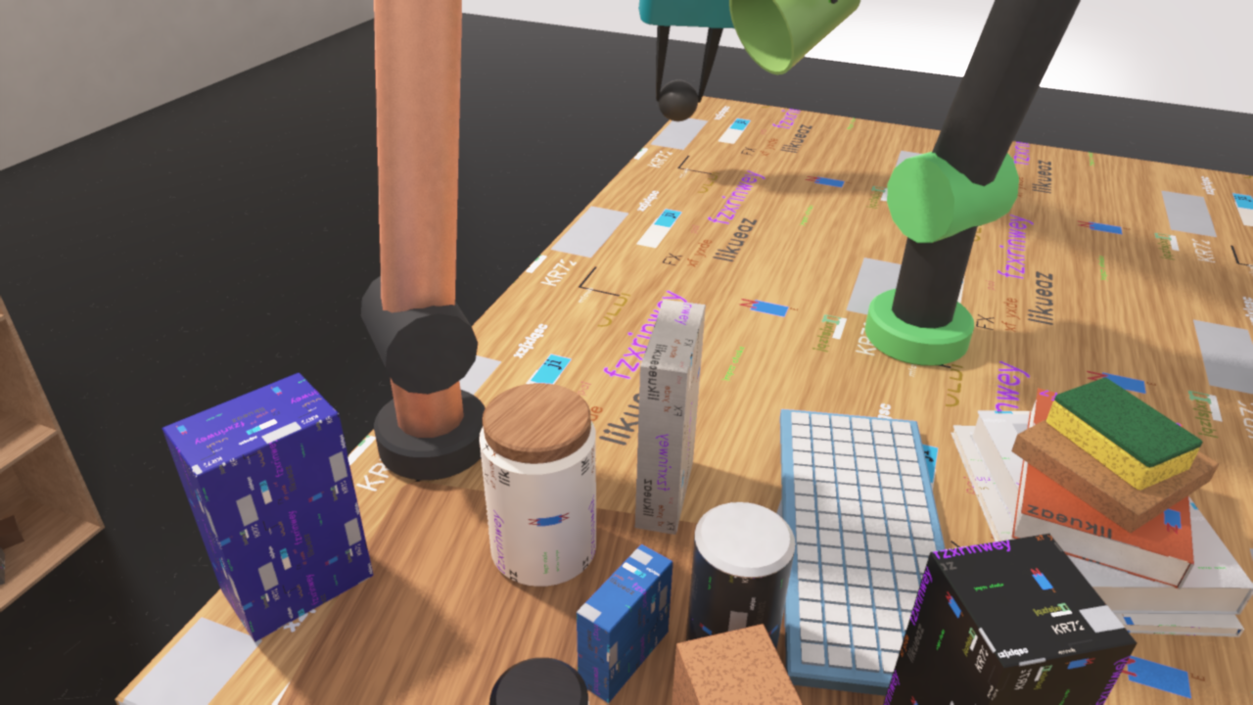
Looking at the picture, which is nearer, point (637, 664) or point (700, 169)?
point (637, 664)

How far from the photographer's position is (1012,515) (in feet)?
2.506

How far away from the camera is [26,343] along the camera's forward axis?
2550mm

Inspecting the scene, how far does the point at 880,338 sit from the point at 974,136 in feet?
0.782

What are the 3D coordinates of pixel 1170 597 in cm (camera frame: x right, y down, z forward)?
(41.0, 18.5, 67.8)

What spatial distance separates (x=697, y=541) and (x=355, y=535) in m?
0.267

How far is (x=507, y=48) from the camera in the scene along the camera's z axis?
16.019 ft

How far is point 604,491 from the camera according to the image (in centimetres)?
79.8

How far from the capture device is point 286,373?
8.053 feet

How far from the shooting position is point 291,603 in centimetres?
66.6

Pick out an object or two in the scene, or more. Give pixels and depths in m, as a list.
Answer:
- jar [539,483]: 0.637 m
- box [624,622]: 0.593 m

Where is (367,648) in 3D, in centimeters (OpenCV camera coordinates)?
(-19.0, 21.7, 65.8)

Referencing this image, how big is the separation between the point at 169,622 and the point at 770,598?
1.602 m

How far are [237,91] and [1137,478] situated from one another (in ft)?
14.518

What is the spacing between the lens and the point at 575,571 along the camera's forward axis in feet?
2.311

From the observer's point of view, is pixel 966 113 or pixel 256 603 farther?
pixel 966 113

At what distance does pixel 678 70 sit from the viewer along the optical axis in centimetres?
462.1

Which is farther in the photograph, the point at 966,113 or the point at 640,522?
the point at 966,113
